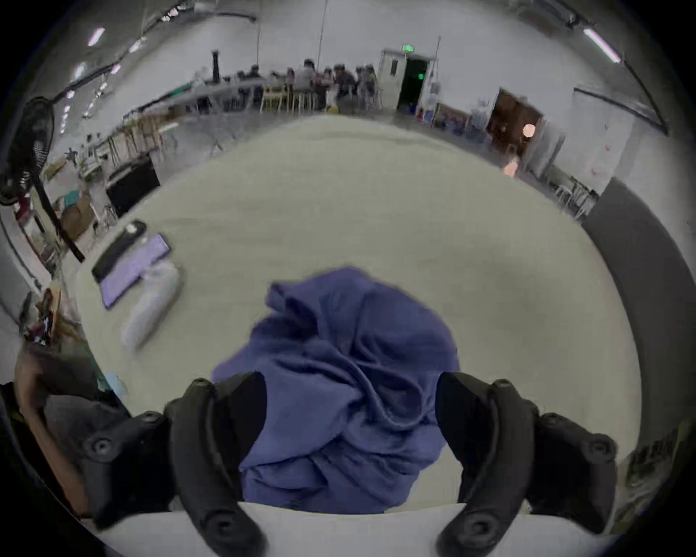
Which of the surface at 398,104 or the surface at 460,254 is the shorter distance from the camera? Going with the surface at 460,254.
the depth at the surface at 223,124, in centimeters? Depth: 274.5 centimeters.
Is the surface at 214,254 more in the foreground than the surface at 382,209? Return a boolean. true
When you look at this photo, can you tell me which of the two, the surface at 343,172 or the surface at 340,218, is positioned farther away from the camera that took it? Farther: the surface at 343,172
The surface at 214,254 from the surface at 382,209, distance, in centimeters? It's about 30.5 centimeters.
